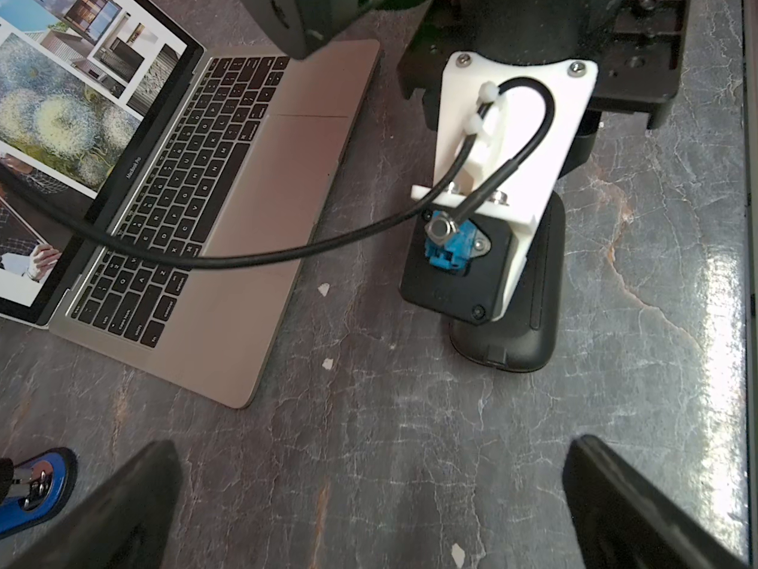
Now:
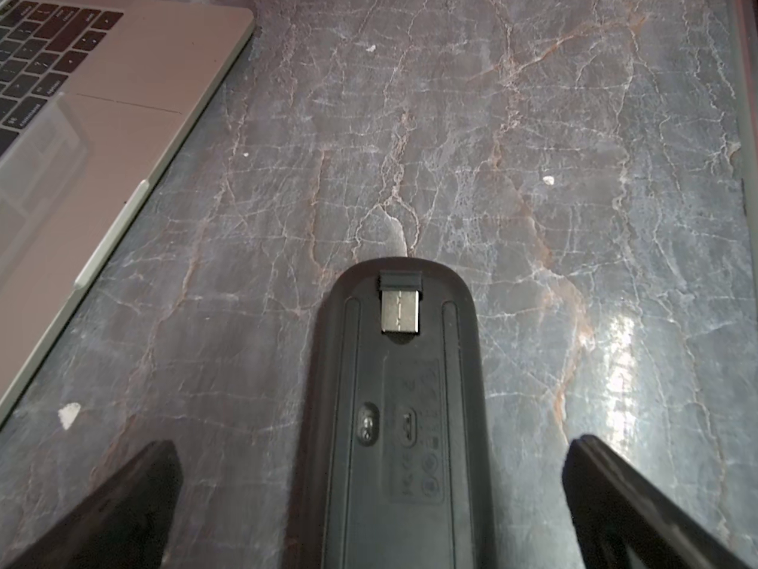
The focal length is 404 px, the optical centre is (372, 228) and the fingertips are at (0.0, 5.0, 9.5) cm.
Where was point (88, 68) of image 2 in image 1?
[279, 97]
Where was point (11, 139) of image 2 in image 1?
[246, 148]
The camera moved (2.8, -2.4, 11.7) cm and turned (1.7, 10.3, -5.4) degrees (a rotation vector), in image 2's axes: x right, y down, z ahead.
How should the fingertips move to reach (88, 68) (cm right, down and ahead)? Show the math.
In image 1: (279, 97)
Lens distortion: small
With the camera's turn undone = (279, 97) rotated by (-1.7, -10.3, 5.4) degrees = (213, 91)
Parallax in x = 213 - 88 = 125 px
Pixels from centre = 213 - 372 = -159 px
Depth = (focal length × move right - pixels from centre × move ahead) / parallax = (404 × 2.8 - (-159) × 11.7) / 125 = (1131.2 - (-1860.3)) / 125 = 2991.5 / 125 = 23.9 cm
Right of the camera ≈ -16.8 cm
Down from the camera ≈ -8.9 cm
From the fingertips = (right, down, depth) - fingertips = (-16.8, -8.9, 23.9) - (0.0, 5.0, 9.5) = (-16.8, -13.9, 14.4) cm
Between the fingers? no
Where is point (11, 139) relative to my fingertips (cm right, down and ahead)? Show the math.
In image 1: (246, 148)
Lens distortion: small
With the camera's turn undone = (246, 148) rotated by (-1.7, -10.3, 5.4) degrees = (170, 139)
Parallax in x = 170 - 11 = 159 px
Pixels from centre = 170 - 372 = -202 px
Depth = (focal length × move right - pixels from centre × move ahead) / parallax = (404 × 2.8 - (-202) × 11.7) / 159 = (1131.2 - (-2363.4)) / 159 = 3494.6 / 159 = 22.0 cm
Right of the camera ≈ -19.7 cm
Down from the camera ≈ -4.5 cm
From the fingertips = (right, down, depth) - fingertips = (-19.7, -4.5, 22.0) - (0.0, 5.0, 9.5) = (-19.7, -9.5, 12.5) cm
Between the fingers? no
